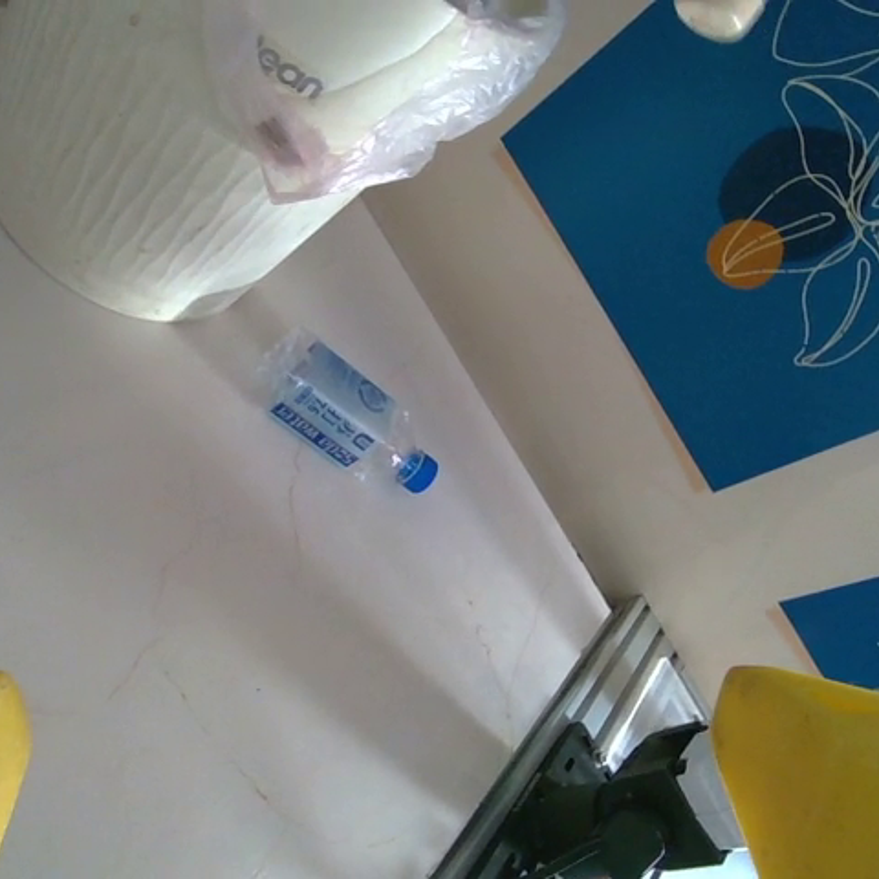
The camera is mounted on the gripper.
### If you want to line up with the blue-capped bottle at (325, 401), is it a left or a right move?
Left.

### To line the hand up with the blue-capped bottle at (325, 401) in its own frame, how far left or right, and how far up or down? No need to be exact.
Left: 3 cm, down: 13 cm.

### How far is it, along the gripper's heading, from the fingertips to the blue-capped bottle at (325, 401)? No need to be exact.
41 cm.

